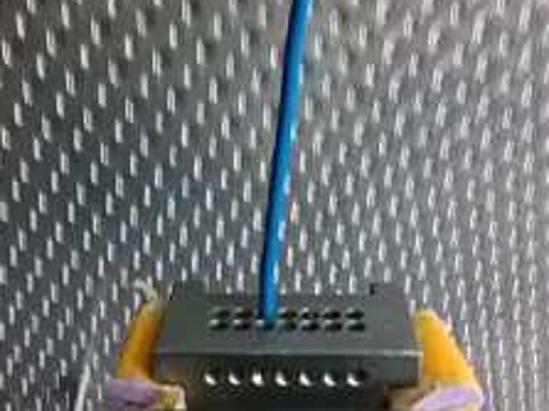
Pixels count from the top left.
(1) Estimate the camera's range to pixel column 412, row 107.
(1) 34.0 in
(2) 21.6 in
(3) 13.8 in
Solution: (3) 13.8 in
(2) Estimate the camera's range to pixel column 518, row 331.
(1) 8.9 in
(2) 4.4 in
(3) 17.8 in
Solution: (3) 17.8 in
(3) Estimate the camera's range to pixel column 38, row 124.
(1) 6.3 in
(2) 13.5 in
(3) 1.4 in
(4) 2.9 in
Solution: (2) 13.5 in
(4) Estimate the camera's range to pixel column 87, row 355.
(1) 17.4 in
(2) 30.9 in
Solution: (1) 17.4 in
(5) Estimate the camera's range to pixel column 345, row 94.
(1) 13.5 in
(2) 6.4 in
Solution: (1) 13.5 in
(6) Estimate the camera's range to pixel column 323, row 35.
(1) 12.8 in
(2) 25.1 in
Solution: (1) 12.8 in
